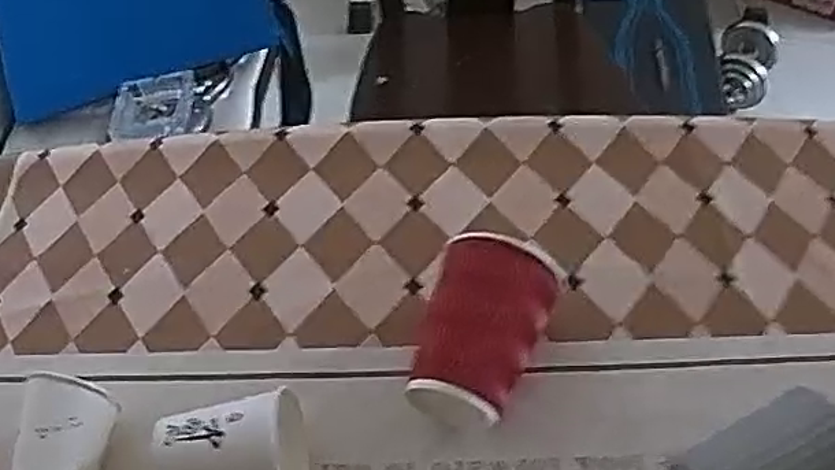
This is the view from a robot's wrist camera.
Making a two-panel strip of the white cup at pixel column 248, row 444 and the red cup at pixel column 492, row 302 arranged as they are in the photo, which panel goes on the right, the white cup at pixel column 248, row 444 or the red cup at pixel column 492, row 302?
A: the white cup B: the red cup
B: the red cup
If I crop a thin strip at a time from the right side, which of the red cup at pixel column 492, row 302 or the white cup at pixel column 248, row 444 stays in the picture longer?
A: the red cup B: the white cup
B: the white cup
